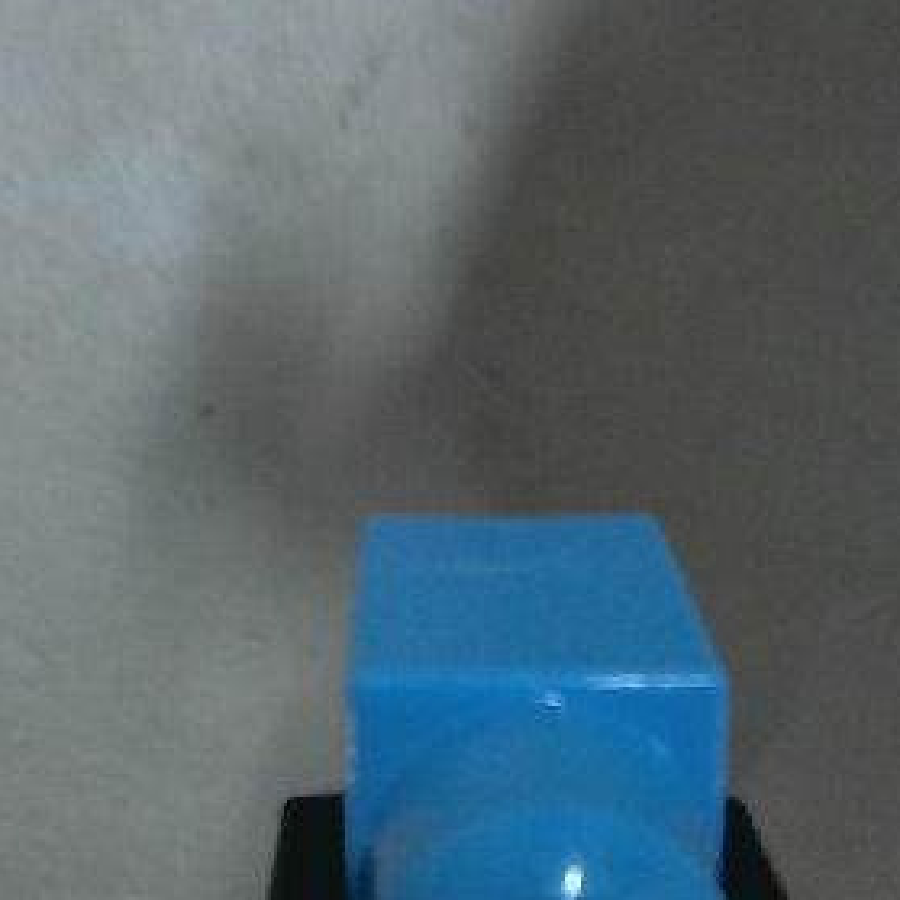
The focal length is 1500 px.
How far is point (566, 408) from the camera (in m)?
0.200
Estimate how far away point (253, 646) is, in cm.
21.2
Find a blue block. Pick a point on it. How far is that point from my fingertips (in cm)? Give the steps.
Where the fingertips would meet: pixel (531, 878), depth ≈ 16.0 cm
Blue block: pixel (540, 691), depth ≈ 13.0 cm
Forward = object depth - fingertip depth = 13.0 - 16.0 = -3.0 cm
Right of the fingertips ≈ -0.2 cm
Down from the fingertips ≈ -2.7 cm
Total distance = sqrt(forward^2 + right^2 + down^2) = sqrt((-3.0)^2 + (-0.2)^2 + (-2.7)^2) = 4.0 cm
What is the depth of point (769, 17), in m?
0.185
